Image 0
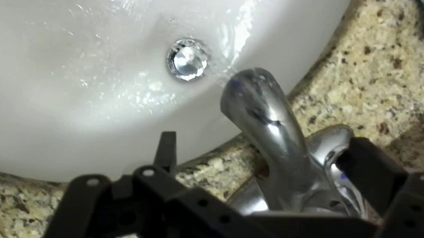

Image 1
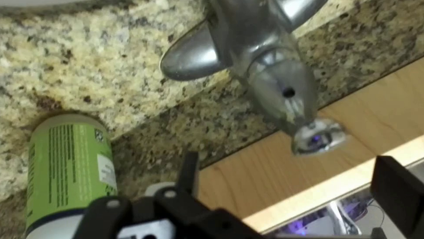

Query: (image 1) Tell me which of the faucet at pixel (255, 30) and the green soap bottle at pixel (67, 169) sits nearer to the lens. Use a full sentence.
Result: Out of the faucet at pixel (255, 30) and the green soap bottle at pixel (67, 169), closest to the camera is the faucet.
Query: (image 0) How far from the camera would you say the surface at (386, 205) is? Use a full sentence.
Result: Seen from the camera, the surface at (386, 205) lies at a depth of 0.13 m.
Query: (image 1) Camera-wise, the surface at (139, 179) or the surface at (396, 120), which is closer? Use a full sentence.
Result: When the surface at (139, 179) and the surface at (396, 120) are compared by distance to the camera, the closer is the surface at (396, 120).
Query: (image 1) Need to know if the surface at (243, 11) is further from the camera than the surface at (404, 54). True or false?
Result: false
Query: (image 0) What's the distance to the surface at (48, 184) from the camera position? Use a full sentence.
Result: The distance between the lens and the surface at (48, 184) is 0.26 m.
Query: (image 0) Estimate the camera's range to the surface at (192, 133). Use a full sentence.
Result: The camera is separated from the surface at (192, 133) by 0.30 m.
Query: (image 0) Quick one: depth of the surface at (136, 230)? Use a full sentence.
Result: The depth at the surface at (136, 230) is 0.12 m.
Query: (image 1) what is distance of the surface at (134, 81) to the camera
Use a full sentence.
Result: The surface at (134, 81) has a depth from the camera of 0.28 m.
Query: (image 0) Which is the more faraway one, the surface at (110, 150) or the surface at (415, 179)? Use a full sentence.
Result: Between the surface at (110, 150) and the surface at (415, 179), the greater distance from the camera belongs to the surface at (110, 150).
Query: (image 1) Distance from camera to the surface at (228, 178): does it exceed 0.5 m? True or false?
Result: false
